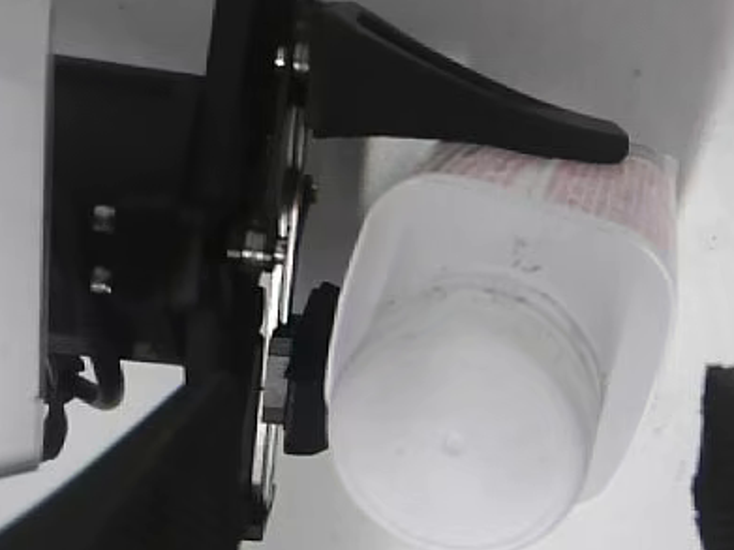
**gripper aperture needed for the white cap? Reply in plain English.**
Somewhere near 3.7cm.

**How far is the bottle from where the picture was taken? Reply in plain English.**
Its depth is about 13.1cm.

